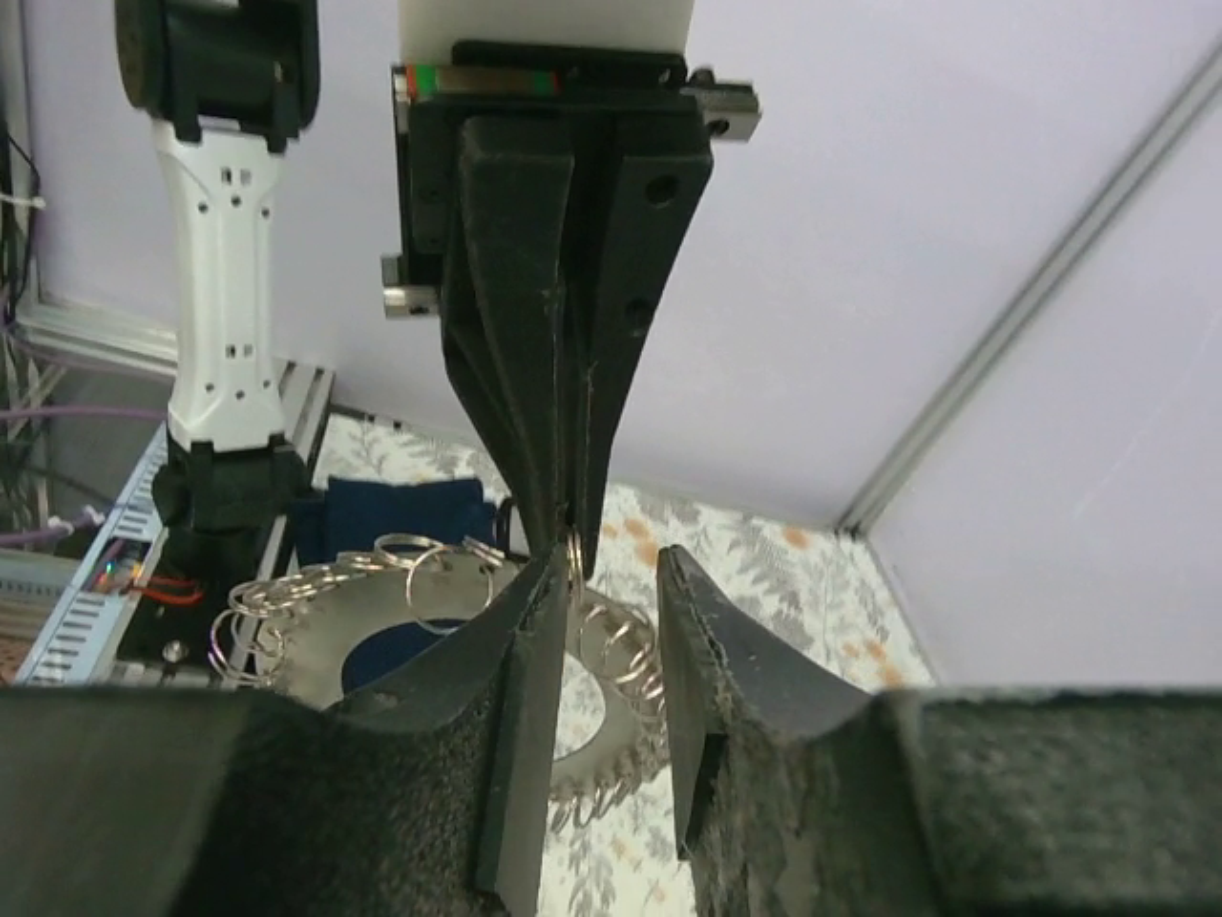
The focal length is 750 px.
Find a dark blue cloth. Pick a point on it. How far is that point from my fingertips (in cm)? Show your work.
Where the fingertips would meet: at (614, 560), depth ~ 14.9 cm
Dark blue cloth: at (346, 516), depth ~ 65.2 cm
Ahead = object depth - fingertip depth = 65.2 - 14.9 = 50.3 cm
Right of the fingertips ~ -23.6 cm
Down from the fingertips ~ 2.5 cm
Total distance = sqrt(ahead**2 + right**2 + down**2) = sqrt(50.3**2 + (-23.6)**2 + 2.5**2) = 55.6 cm
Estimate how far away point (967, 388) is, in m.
0.932
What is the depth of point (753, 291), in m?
0.838
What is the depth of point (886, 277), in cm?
84.6
